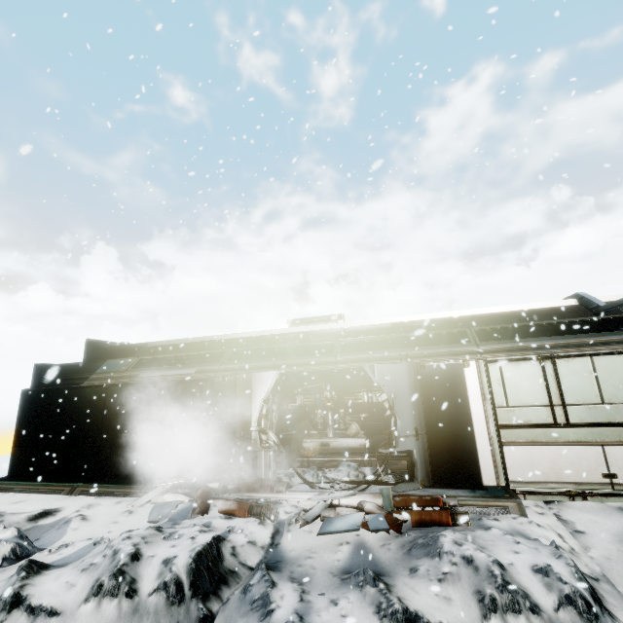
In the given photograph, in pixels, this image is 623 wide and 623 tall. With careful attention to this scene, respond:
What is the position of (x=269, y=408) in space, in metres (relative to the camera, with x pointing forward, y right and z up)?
(8.34, -1.13, -2.59)

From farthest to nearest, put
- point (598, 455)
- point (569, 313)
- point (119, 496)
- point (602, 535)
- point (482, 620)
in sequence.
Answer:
point (569, 313) > point (119, 496) > point (598, 455) > point (602, 535) > point (482, 620)

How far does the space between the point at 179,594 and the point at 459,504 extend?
5048 mm

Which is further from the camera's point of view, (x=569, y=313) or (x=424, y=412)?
(x=569, y=313)

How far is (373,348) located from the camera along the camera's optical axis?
43.7 feet

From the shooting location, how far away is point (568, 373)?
6684 mm

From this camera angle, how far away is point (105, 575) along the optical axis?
166 inches

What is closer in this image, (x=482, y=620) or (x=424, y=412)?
(x=482, y=620)

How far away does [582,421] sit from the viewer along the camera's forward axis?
21.1 feet

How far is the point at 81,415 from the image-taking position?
9.74 m

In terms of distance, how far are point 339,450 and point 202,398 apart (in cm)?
718

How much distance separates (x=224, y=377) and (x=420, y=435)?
5421 mm

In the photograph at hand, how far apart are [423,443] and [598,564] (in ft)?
10.1

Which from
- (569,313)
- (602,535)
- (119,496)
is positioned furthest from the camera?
(569,313)

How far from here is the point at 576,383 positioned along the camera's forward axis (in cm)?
661

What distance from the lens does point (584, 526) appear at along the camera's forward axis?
5434mm

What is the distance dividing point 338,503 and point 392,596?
3.01 m

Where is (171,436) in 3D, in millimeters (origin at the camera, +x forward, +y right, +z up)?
(8781, -3938, -3526)

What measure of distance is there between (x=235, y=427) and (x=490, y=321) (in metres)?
8.06

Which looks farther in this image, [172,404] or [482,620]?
[172,404]

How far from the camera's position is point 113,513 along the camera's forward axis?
7.04 m

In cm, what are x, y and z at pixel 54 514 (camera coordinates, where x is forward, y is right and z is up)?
(708, -583, -461)

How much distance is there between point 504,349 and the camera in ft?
24.6
